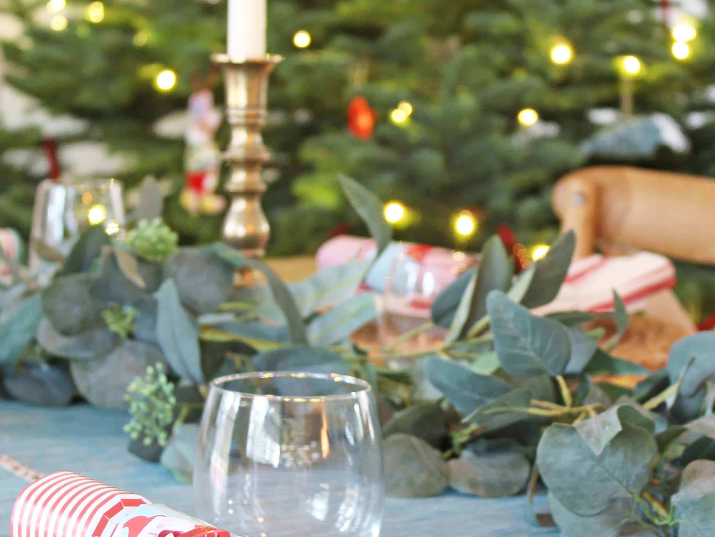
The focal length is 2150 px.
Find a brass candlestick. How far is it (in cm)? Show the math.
Location: (247, 151)
Opposite edges: (247, 59), (249, 256)
Span in pixels = sqrt((249 - 247)**2 + (256 - 59)**2) = 197 px
True span ~ 13.8 cm
Distance from the camera = focal length * true span / span in pixels = 2150 * 13.8 / 197 = 150.6 cm
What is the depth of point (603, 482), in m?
1.15
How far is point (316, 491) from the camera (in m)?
1.05
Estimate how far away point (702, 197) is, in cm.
205.7
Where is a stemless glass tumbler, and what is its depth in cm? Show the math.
Location: (292, 460)
Opposite edges: (204, 413), (382, 507)
Span in pixels = sqrt((382 - 204)**2 + (507 - 413)**2) = 201 px
True span ~ 9.8 cm
Distance from the camera = focal length * true span / span in pixels = 2150 * 9.8 / 201 = 104.8 cm
